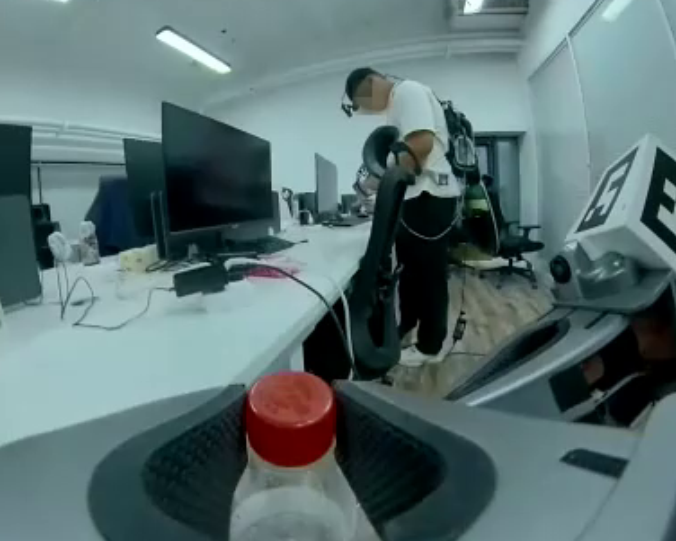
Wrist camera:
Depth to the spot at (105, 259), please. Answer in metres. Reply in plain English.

The spot at (105, 259) has a depth from the camera of 0.95 m.

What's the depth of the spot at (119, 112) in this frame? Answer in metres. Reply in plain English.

Looking through the camera, the spot at (119, 112) is about 2.48 m away.

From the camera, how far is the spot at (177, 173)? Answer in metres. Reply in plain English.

The depth of the spot at (177, 173) is 0.60 m.

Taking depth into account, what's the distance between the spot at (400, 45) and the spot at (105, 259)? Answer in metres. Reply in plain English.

The distance separating the spot at (400, 45) and the spot at (105, 259) is roughly 3.95 m.

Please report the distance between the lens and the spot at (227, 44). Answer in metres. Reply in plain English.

The spot at (227, 44) is at a depth of 2.96 m.

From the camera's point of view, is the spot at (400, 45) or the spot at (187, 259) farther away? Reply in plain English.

Checking the spot at (187, 259) against the spot at (400, 45), the farther from the camera turns out to be the spot at (400, 45).

